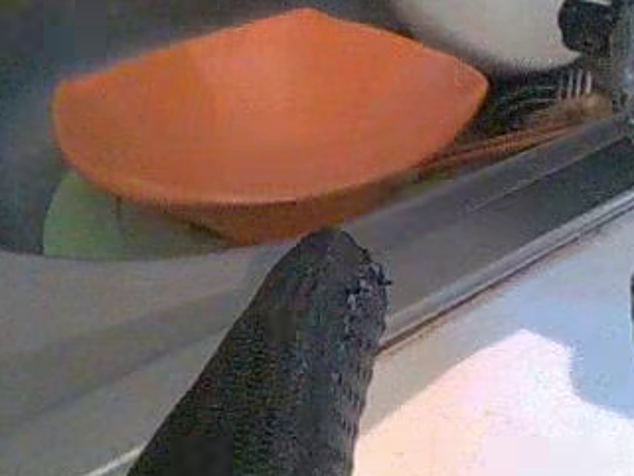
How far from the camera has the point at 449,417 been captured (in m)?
0.15

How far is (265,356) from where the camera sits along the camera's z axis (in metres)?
0.08

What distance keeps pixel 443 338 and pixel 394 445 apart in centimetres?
2.6

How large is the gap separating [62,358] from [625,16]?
0.12 meters

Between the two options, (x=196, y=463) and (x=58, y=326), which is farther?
(x=58, y=326)

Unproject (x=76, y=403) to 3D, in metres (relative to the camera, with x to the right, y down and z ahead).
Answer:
(-0.044, 0.030, 0.154)

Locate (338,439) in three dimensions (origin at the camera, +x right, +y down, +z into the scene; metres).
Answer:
(0.002, 0.019, 0.075)

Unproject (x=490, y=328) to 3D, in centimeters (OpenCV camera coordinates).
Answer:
(3.6, 1.9, 16.5)

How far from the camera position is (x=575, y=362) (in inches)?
6.21

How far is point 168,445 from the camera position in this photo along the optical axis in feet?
0.23

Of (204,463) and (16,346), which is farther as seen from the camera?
(16,346)

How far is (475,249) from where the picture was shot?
0.18m

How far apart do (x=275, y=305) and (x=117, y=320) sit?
0.09m

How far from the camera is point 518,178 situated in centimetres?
18.9

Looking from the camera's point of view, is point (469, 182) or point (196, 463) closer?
point (196, 463)

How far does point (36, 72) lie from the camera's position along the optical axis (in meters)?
0.45

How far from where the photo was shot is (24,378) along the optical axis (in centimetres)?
16.0

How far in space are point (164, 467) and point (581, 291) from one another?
0.12m

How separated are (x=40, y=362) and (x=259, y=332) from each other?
97 millimetres

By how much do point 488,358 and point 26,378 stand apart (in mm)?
89

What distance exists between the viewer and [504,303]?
16.9cm
